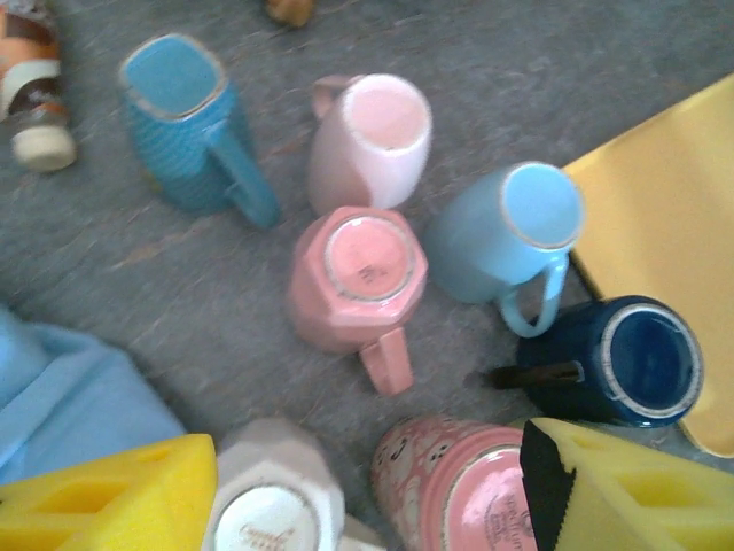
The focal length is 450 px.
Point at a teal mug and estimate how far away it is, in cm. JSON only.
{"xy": [185, 115], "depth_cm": 23.6}
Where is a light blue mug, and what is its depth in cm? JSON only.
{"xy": [510, 230], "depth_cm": 25.8}
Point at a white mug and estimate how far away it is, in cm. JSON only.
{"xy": [270, 505], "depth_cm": 19.5}
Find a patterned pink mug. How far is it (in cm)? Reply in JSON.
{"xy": [442, 483], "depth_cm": 20.8}
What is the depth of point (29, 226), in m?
0.306
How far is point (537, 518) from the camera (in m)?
0.086
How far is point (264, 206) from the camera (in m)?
0.285
